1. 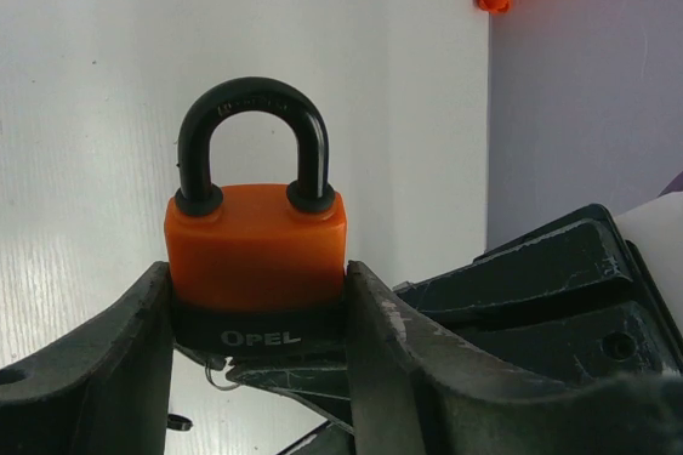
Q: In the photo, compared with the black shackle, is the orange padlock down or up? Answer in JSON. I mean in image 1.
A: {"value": "down"}
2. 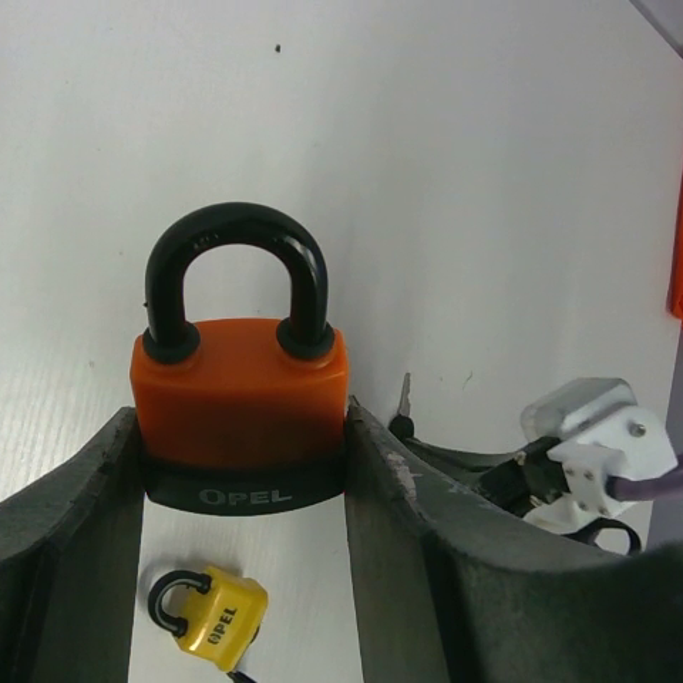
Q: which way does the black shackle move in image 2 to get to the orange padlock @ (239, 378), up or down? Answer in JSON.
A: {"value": "down"}
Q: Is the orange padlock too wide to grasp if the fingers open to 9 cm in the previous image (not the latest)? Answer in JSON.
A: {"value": false}
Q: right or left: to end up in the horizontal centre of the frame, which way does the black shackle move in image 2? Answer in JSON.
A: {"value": "right"}
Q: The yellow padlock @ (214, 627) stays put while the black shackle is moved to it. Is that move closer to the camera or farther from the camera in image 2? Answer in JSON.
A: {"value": "farther"}
